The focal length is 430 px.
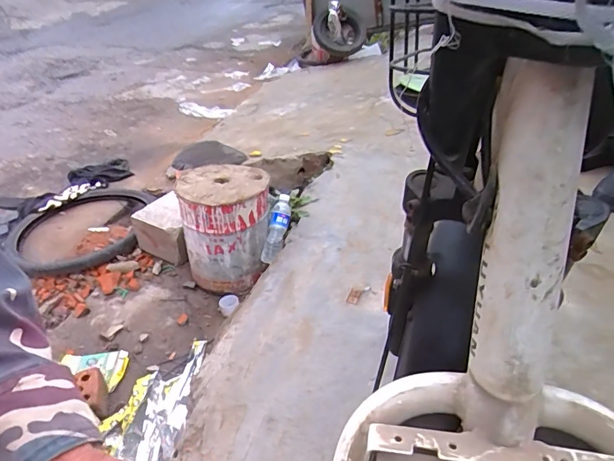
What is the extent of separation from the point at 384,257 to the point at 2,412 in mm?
948

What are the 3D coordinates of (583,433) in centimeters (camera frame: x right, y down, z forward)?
(20.9, 15.4, 33.9)

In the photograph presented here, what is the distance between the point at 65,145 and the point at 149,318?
5.213 ft

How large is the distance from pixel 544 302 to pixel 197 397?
77.5 centimetres

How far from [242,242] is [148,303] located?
382 mm

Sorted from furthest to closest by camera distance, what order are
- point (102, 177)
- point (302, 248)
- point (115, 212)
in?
point (102, 177) > point (115, 212) > point (302, 248)

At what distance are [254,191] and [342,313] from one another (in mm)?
463

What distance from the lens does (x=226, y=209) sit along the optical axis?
1.199 metres

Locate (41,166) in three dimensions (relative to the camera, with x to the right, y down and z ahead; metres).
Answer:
(-1.408, -0.341, 2.160)

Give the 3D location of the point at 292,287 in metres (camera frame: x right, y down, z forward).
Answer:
(-0.038, 0.144, 1.078)

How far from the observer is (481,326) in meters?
0.323

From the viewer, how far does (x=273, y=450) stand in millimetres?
698

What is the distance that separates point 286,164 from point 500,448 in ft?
4.861

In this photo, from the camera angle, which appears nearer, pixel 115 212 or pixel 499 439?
pixel 499 439

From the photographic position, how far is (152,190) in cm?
189.4

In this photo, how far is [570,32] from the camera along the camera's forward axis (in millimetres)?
207

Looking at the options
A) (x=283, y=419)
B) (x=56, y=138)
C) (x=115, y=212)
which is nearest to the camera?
(x=283, y=419)

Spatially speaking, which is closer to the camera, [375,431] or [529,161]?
[529,161]

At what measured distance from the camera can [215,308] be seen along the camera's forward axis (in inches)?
51.19

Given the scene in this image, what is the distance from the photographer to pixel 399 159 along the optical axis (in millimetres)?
1557

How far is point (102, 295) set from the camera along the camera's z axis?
1350mm

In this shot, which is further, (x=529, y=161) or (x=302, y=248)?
(x=302, y=248)

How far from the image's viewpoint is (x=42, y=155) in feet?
7.393
